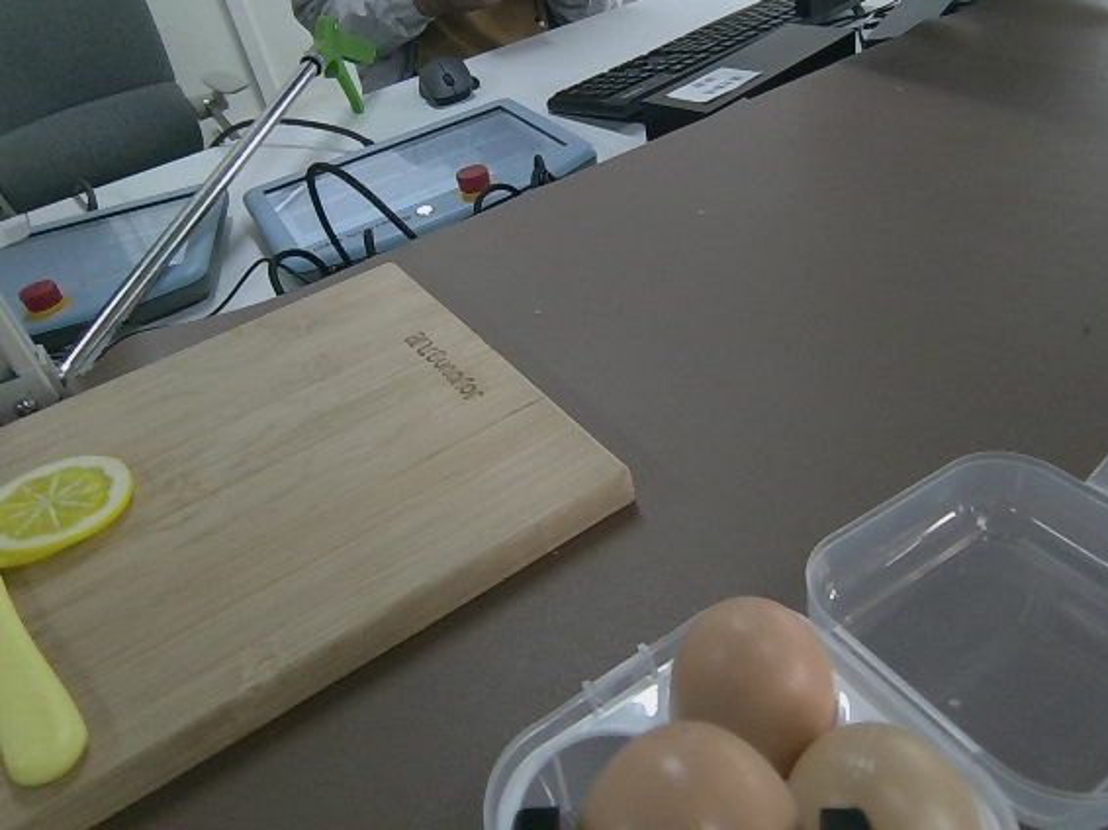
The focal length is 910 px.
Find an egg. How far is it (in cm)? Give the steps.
Location: (750, 674)
Edge pixels: (682, 640), (834, 716)
Size in pixels = sqrt((834 - 682)**2 + (716 - 640)**2) = 170 px
True size ~ 4.2 cm
Depth = focal length * true size / size in pixels = 910 * 4.2 / 170 = 22.5 cm
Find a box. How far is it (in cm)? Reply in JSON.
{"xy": [1020, 613], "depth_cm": 28.6}
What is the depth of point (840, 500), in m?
0.338
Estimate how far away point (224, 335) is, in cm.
47.2
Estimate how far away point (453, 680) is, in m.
0.298
